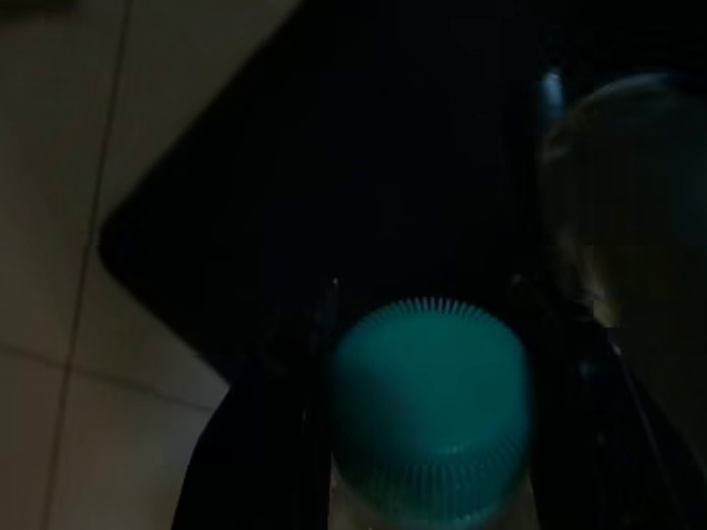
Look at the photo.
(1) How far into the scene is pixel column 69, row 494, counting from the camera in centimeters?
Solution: 83.1 centimeters
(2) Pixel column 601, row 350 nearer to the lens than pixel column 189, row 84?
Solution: yes
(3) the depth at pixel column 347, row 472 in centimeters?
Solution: 8.9 centimeters
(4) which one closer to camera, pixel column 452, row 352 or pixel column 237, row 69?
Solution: pixel column 452, row 352
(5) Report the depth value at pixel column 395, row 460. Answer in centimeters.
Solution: 8.3 centimeters
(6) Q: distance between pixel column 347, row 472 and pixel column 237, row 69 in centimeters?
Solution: 58.9 centimeters
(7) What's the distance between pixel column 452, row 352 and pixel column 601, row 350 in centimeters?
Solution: 1.8 centimeters
